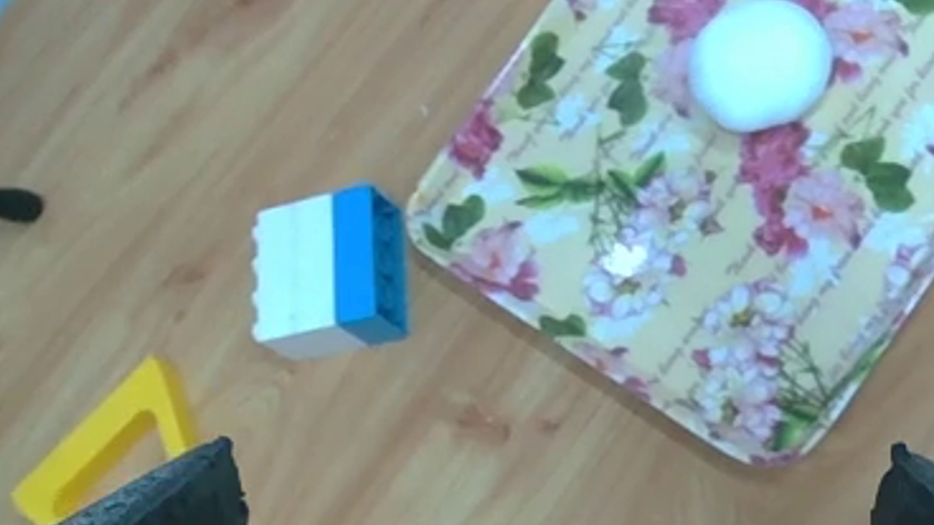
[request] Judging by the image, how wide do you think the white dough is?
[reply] Roughly 5.7 cm.
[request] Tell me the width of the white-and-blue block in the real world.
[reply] Roughly 6.7 cm.
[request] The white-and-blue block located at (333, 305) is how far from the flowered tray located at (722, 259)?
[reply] Roughly 16.6 cm.
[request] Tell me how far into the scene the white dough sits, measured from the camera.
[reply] Roughly 43.8 cm.
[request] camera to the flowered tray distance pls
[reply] Roughly 45.2 cm.
